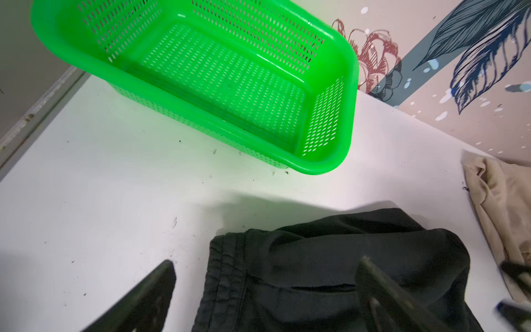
right shift needed to reach the green plastic basket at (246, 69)? Return a boolean. Answer: False
How far is the black cloth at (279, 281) from the end effector fingertips? A rough figure will do. Answer: 11 centimetres
In image space from the wrist cam, does the gripper go up or down toward the green plastic basket? Answer: Up
Depth of the green plastic basket from the viewer? A rough figure will do. Answer: 36 centimetres
